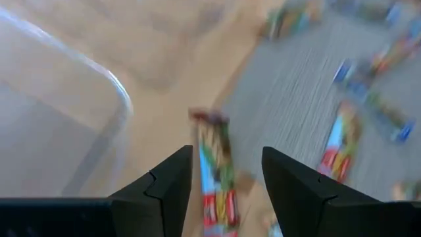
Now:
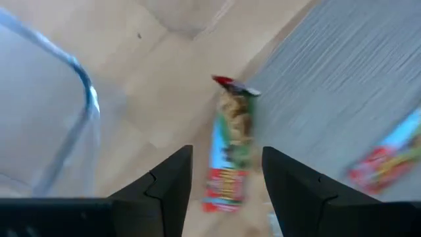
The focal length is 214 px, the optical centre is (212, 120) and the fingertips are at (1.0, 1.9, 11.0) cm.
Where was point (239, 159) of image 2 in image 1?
[227, 179]
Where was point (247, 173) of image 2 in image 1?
[236, 192]
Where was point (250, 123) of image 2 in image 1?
[228, 147]
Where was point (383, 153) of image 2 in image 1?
[330, 154]
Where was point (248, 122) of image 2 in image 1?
[226, 146]
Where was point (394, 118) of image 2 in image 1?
[326, 126]
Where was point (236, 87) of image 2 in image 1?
[210, 119]
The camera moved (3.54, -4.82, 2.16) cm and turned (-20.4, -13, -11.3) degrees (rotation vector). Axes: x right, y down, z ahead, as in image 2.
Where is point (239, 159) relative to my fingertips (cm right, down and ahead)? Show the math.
Match in image 1: (227, 179)
Lens distortion: small
Without the rotation = (227, 179) rotated by (20.4, 13, 11.3) degrees = (272, 109)
Parallax in y = 109 − 159 = -50 px
Pixels from centre = 109 − 120 = -11 px
Depth = (focal length × move down − pixels from centre × move ahead) / parallax = (214 × (-4.82) − (-11) × 2.16) / (-50) = (-1031.48 − (-23.76)) / (-50) = -1007.72 / (-50) = 20.2 cm
Right of the camera = (x − centre x) × depth / focal length = (239 − 212) × 20.2 / 214 = 2.5 cm
Down from the camera = (y − centre y) × depth / focal length = (159 − 120) × 20.2 / 214 = 3.7 cm
Offset = (right, down, depth) − fingertips = (2.5, 3.7, 20.2) − (1.0, 1.9, 11.0) = (1.5, 1.8, 9.2) cm
Between the fingers? no
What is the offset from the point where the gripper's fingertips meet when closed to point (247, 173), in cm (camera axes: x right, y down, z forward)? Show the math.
Match in image 1: (236, 192)
Lens distortion: small
Without the rotation = (236, 192) rotated by (20.4, 13, 11.3) degrees = (277, 123)
Parallax in y = 123 − 173 = -50 px
Pixels from centre = 123 − 120 = 3 px
Depth = (focal length × move down − pixels from centre × move ahead) / parallax = (214 × (-4.82) − 3 × 2.16) / (-50) = (-1031.48 − 6.48) / (-50) = -1037.96 / (-50) = 20.8 cm
Right of the camera = (x − centre x) × depth / focal length = (247 − 212) × 20.8 / 214 = 3.4 cm
Down from the camera = (y − centre y) × depth / focal length = (173 − 120) × 20.8 / 214 = 5.2 cm
Offset = (right, down, depth) − fingertips = (3.4, 5.2, 20.8) − (1.0, 1.9, 11.0) = (2.4, 3.3, 9.8) cm
Between the fingers? no
